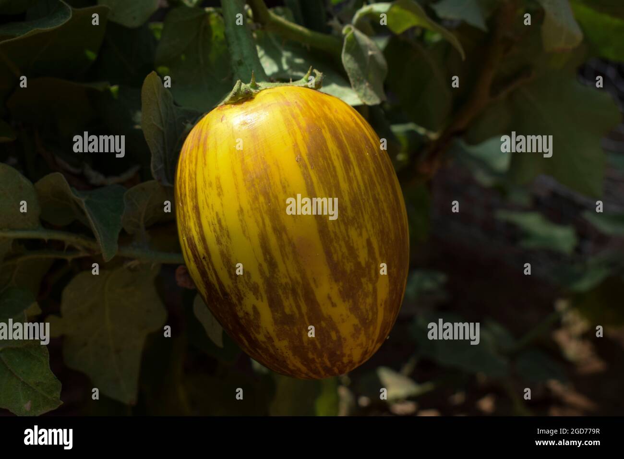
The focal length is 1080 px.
- distance camera to the green calyx at (259, 87): 458 millimetres
- nearer to lens (the striped eggplant at (292, 230) / the spot at pixel (95, 175)): the striped eggplant at (292, 230)
- range to the green leaf at (110, 326): 529 millimetres
- dist the green leaf at (110, 326) to the green calyx at (259, 87): 150 millimetres
- est. distance the spot at pixel (300, 168) to the striped eggplant at (292, 230): 25 millimetres
- estimated depth of the spot at pixel (300, 168): 427 millimetres
- the spot at pixel (191, 232) observed depth: 440 millimetres
